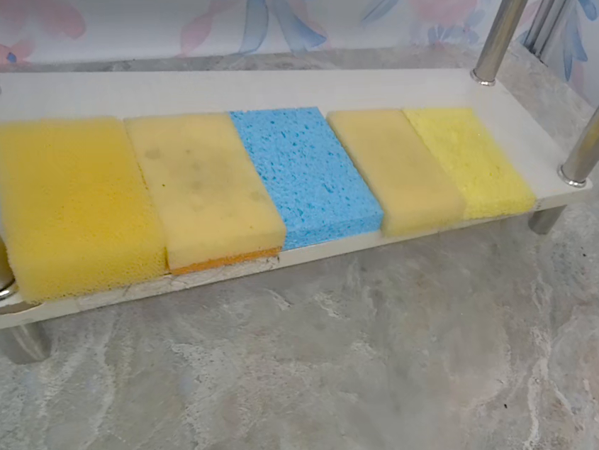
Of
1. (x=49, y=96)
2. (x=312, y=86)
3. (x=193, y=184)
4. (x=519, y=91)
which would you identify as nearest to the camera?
(x=193, y=184)

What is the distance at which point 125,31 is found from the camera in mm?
589

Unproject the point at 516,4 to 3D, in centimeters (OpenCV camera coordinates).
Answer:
(22.1, -20.5, 48.1)

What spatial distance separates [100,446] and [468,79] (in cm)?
47.5

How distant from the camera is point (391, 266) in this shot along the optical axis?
0.418 metres

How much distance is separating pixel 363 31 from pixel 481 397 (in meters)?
0.527

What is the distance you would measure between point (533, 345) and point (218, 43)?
0.486m

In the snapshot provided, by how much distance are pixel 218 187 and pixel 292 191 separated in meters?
0.048

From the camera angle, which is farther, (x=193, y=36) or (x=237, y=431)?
(x=193, y=36)

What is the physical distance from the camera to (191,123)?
367 mm

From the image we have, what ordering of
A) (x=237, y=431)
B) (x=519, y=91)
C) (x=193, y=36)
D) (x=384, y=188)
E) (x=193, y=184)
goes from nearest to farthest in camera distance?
(x=237, y=431) → (x=193, y=184) → (x=384, y=188) → (x=193, y=36) → (x=519, y=91)

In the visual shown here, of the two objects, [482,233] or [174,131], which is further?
[482,233]

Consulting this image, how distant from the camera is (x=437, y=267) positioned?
423 mm

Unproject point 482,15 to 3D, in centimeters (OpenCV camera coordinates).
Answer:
(29.9, -31.1, 77.9)

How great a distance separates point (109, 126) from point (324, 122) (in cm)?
15.1

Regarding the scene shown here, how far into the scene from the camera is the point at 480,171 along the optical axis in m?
0.393

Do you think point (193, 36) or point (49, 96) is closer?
point (49, 96)

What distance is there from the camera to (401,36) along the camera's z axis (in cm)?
73.9

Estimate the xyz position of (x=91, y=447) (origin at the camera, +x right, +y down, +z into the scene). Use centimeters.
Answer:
(-11.8, 12.3, 29.1)

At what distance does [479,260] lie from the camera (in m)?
0.436

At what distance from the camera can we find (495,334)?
37.8 centimetres

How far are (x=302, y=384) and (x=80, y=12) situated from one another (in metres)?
0.430

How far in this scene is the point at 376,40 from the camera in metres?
0.724
